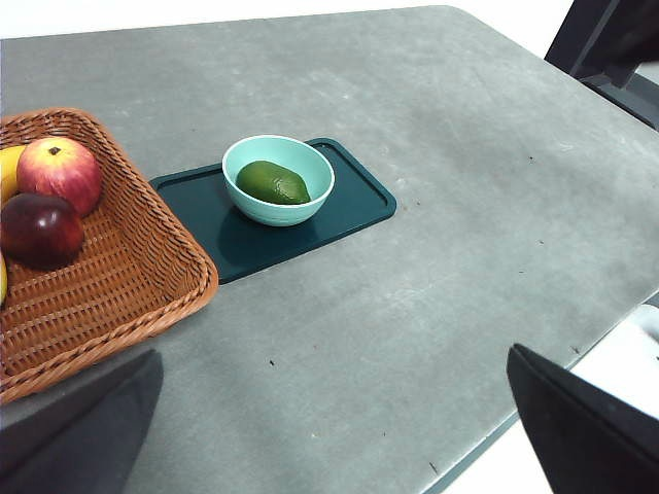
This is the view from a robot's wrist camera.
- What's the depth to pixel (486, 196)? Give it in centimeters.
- approximately 65.3 cm
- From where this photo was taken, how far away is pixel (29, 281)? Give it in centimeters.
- approximately 40.5 cm
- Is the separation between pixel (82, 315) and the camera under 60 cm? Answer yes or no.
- yes
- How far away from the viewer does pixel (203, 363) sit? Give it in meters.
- approximately 0.399 m
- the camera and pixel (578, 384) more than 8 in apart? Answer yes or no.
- no
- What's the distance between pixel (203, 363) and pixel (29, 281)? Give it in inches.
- approximately 6.6 in
